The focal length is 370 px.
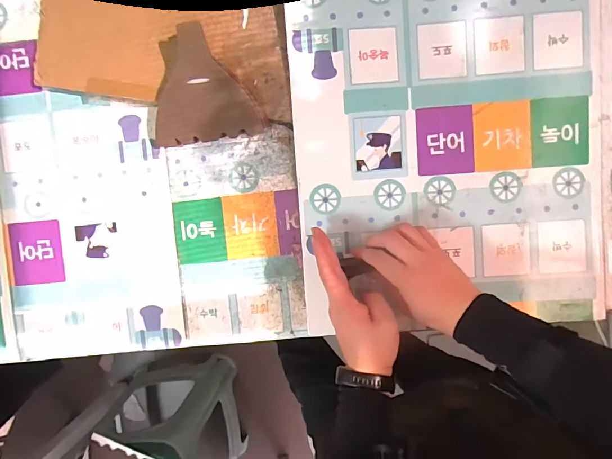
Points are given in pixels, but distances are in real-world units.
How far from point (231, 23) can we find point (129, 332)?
42.8 centimetres

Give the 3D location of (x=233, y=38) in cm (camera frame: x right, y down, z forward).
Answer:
(-9.2, -24.2, 47.1)

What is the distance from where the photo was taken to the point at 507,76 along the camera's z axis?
0.465 m

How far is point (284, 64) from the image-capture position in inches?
18.56

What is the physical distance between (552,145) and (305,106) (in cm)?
31.4

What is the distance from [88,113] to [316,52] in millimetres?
308

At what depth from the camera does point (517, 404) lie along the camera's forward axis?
377mm

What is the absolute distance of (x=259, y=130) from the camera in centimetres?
47.5

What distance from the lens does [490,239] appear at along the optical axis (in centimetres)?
48.3

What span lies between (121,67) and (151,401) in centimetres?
122.4

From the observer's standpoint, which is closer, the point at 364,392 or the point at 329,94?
the point at 364,392

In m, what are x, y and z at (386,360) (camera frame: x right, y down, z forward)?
(0.088, 0.143, 0.407)

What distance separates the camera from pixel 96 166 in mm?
501

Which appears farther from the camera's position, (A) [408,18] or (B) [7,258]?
(B) [7,258]

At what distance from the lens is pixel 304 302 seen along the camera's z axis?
0.495 meters

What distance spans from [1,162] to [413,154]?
54.5 centimetres

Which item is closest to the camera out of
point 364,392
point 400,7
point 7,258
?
point 364,392

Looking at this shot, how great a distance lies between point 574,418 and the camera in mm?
336

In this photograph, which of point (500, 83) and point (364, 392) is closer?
point (364, 392)

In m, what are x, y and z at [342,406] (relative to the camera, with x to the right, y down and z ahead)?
(0.041, 0.196, 0.411)

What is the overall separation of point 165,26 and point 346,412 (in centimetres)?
51.5

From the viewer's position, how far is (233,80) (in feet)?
1.495

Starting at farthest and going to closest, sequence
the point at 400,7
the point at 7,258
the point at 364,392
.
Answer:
the point at 7,258 > the point at 400,7 > the point at 364,392
